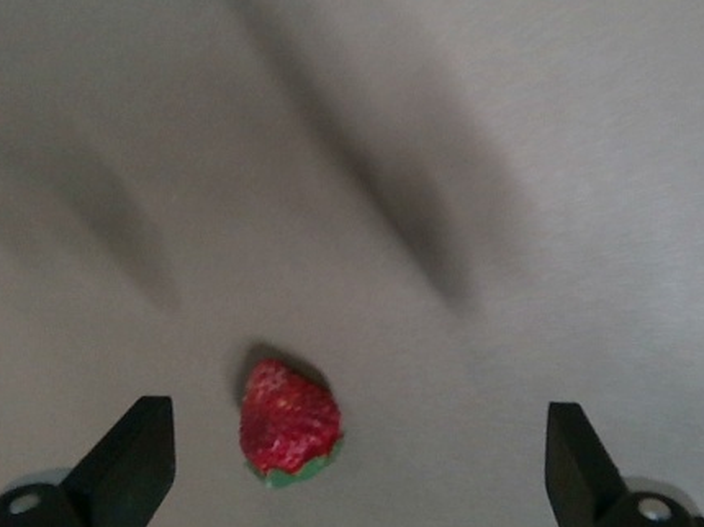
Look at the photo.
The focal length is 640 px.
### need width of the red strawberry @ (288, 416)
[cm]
3.0 cm

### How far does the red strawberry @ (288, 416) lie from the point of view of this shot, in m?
0.192 m

